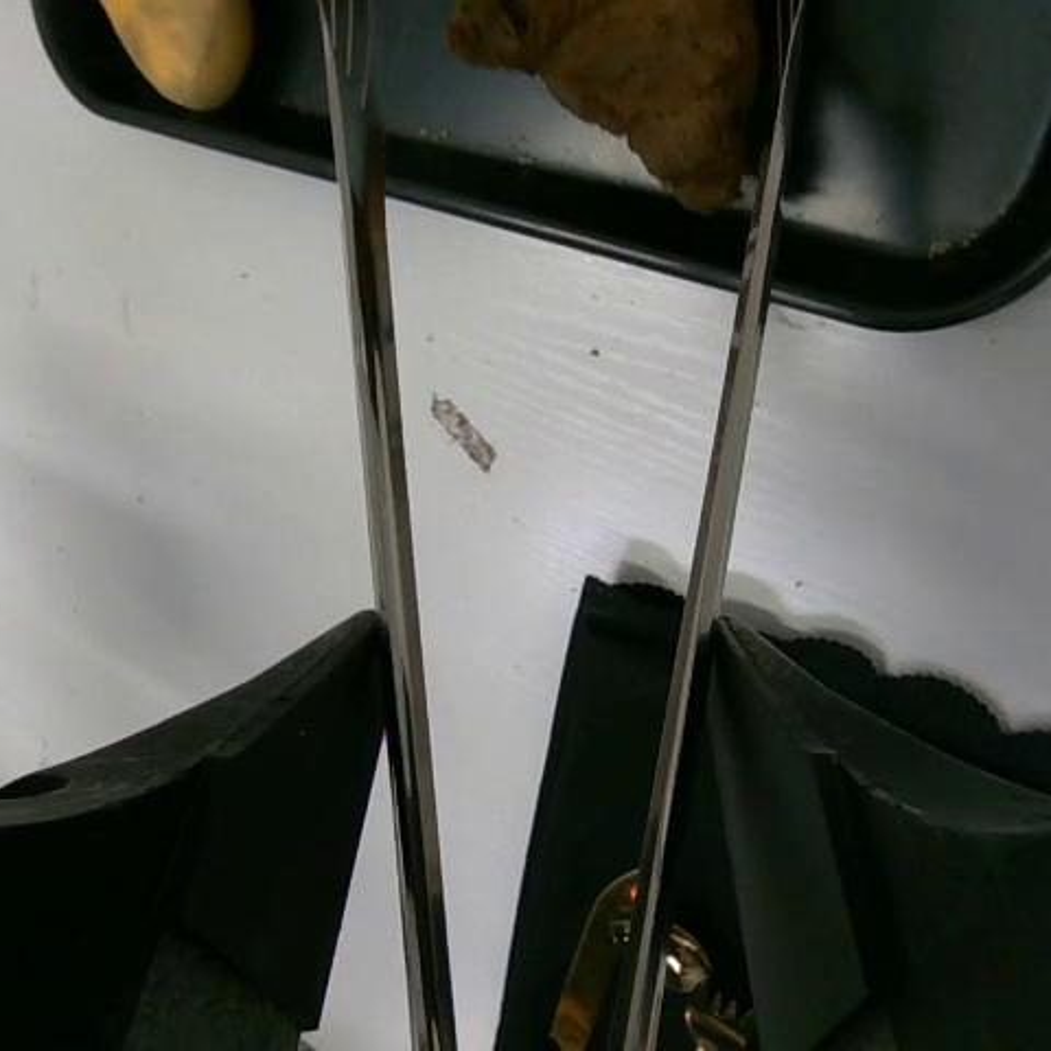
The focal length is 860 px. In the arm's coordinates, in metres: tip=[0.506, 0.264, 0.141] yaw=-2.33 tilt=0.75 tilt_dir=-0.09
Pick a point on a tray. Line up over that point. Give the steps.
Tray: at (955, 244)
Spot straight below the gripper: (762, 481)
Offset right in the picture: about 0.045 m
Offset up in the picture: about 0.065 m
Picture right, in the arm's axes = (cos(yaw), sin(yaw)) = (cos(-2.33), sin(-2.33)) = (-0.688, -0.725)
Picture up, in the arm's axes = (-sin(yaw), cos(yaw)) = (0.725, -0.688)
Move = offset right * picture right + offset up * picture up = 0.045 * (-0.688, -0.725) + 0.065 * (0.725, -0.688) = (0.016, -0.077) m
Target = tip + move = (0.506, 0.264) + (0.016, -0.077) = (0.522, 0.187) m
Distance to move = sqrt(0.016^2 + (-0.077)^2) = 0.079 m
Lined up before the move (within 0.02 m)? 0.079 >= 0.02, so no
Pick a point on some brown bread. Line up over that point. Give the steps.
Brown bread: at (627, 77)
Spot straight below the gripper: (762, 481)
Offset right in the picture: about -0.020 m
Offset up in the picture: about 0.098 m
Picture right, in the arm's axes = (cos(yaw), sin(yaw)) = (cos(-2.33), sin(-2.33)) = (-0.688, -0.725)
Picture up, in the arm's axes = (-sin(yaw), cos(yaw)) = (0.725, -0.688)
Move = offset right * picture right + offset up * picture up = -0.020 * (-0.688, -0.725) + 0.098 * (0.725, -0.688) = (0.085, -0.053) m
Target = tip + move = (0.506, 0.264) + (0.085, -0.053) = (0.591, 0.211) m
Distance to move = sqrt(0.085^2 + (-0.053)^2) = 0.100 m
Lined up before the move (within 0.02 m)? 0.100 >= 0.02, so no
